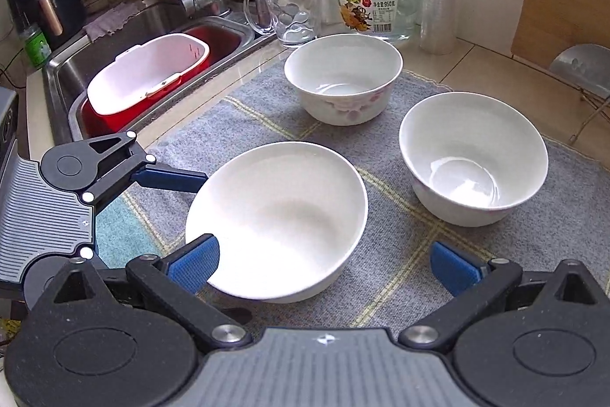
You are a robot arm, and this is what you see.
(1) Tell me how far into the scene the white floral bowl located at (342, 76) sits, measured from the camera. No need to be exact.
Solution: 33 cm, roughly.
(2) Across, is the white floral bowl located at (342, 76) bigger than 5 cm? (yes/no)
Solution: yes
